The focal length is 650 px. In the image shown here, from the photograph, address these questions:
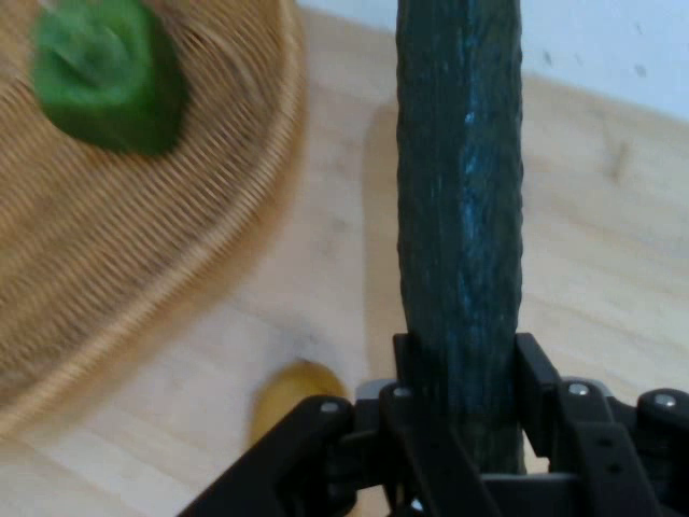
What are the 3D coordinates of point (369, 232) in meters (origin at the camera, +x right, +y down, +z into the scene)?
(0.015, -0.015, 0.384)

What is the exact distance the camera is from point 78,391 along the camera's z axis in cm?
39.1

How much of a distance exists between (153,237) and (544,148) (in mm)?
236

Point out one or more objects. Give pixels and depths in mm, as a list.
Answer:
- small yellow-orange fruit [290, 392]: 310 mm
- wicker basket [130, 259]: 391 mm
- green bell pepper [102, 75]: 335 mm
- long dark green cucumber [461, 205]: 156 mm

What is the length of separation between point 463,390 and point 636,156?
262 millimetres

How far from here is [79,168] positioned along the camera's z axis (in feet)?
1.36

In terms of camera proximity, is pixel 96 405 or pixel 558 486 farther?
pixel 96 405

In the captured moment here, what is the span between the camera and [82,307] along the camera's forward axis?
0.39 m

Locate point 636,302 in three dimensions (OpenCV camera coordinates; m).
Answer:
(0.154, 0.023, 0.346)

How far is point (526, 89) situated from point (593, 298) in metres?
0.13

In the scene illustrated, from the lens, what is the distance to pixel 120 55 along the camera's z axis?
0.34m

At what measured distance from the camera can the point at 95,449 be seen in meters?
0.38

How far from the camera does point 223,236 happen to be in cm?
31.3

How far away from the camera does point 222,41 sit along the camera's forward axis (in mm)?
419

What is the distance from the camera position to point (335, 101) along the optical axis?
0.41m

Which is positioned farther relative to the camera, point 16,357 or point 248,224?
point 16,357

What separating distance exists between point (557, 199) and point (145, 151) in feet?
0.78
